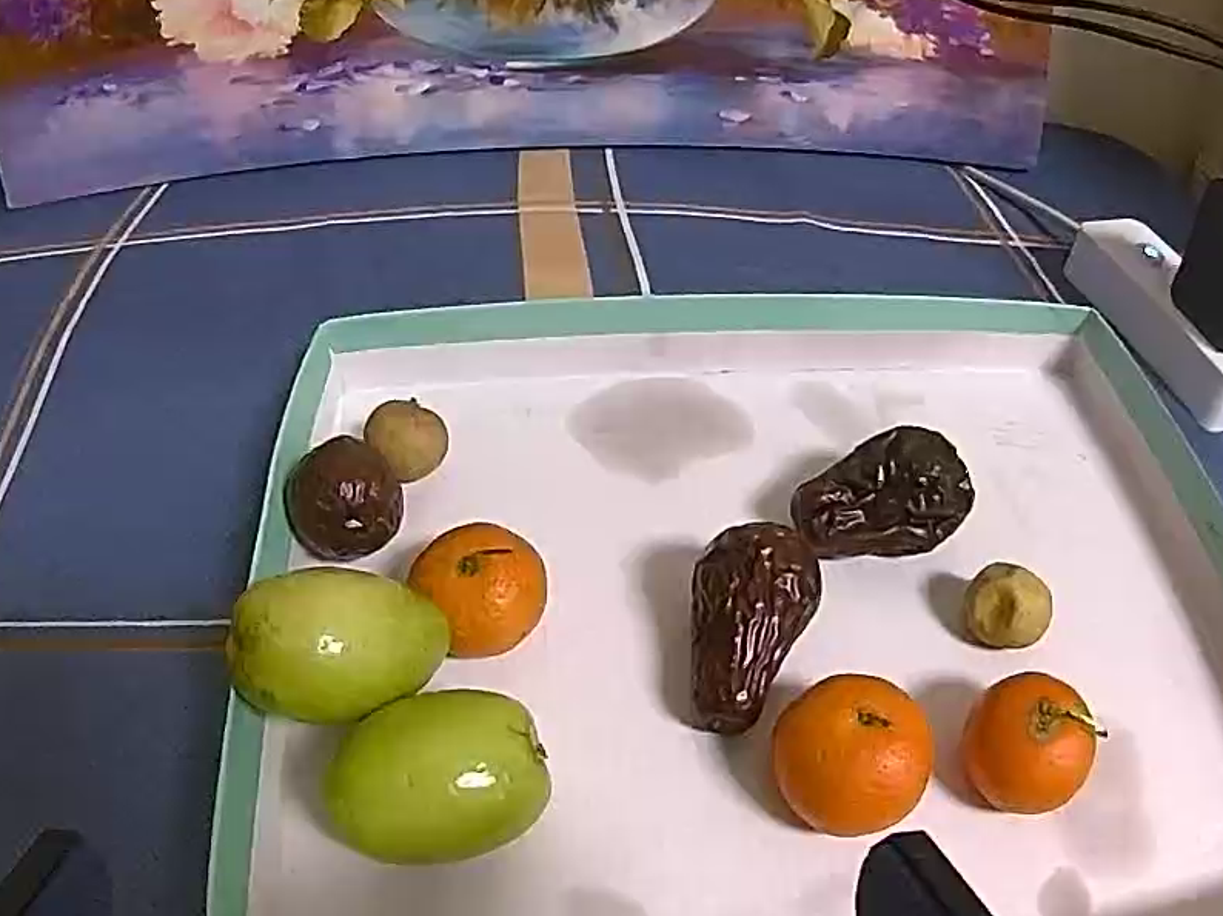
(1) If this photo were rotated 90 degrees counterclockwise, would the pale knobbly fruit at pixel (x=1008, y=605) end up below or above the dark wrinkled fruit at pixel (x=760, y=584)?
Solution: Above.
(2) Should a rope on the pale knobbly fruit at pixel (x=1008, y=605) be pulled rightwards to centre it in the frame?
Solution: No.
